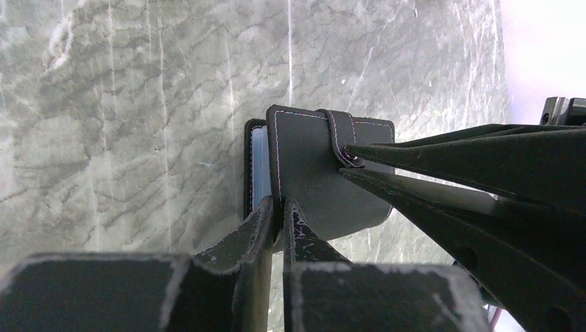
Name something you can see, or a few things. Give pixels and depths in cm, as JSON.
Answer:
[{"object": "black card holder", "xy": [325, 180], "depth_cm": 16.3}, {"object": "grey marble table", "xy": [125, 104], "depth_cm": 12.2}]

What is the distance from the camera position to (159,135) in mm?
132

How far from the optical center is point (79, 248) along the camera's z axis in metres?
0.114

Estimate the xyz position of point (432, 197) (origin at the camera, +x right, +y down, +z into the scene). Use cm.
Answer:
(5.4, 1.1, 11.5)

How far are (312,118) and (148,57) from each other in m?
0.082

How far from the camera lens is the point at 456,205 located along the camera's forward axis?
107mm

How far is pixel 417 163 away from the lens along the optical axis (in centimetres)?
12.1

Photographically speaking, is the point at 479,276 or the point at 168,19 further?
the point at 168,19

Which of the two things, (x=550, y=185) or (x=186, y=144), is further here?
(x=186, y=144)

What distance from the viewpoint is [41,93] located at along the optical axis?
105 millimetres

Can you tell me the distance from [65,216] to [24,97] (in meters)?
0.044

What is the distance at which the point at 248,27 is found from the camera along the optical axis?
15.9 cm

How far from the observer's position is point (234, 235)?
0.094m

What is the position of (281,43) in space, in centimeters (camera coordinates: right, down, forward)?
(-0.6, -7.2, 17.3)

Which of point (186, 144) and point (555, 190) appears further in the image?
point (186, 144)

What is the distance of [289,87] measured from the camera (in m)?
0.179

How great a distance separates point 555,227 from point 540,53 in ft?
1.724

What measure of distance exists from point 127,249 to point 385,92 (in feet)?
0.693
